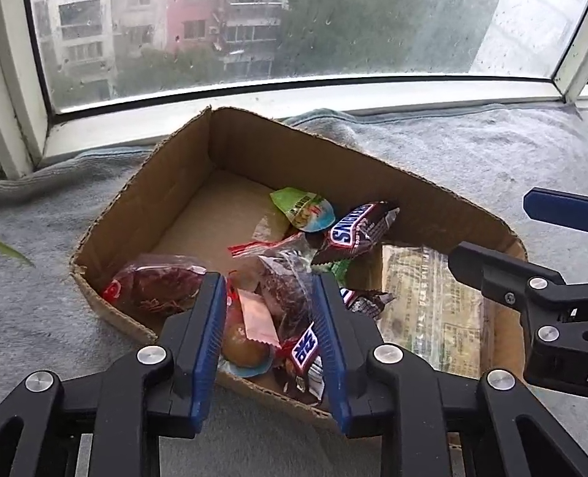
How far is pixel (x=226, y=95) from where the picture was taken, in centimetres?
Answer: 33.9 cm
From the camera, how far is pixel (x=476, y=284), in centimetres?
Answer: 14.4 cm
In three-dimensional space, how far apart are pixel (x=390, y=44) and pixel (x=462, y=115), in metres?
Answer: 0.145 m
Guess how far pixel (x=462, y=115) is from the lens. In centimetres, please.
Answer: 44.3 cm
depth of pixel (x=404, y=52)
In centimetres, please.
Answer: 39.3 cm
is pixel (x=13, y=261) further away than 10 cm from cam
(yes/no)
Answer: Yes
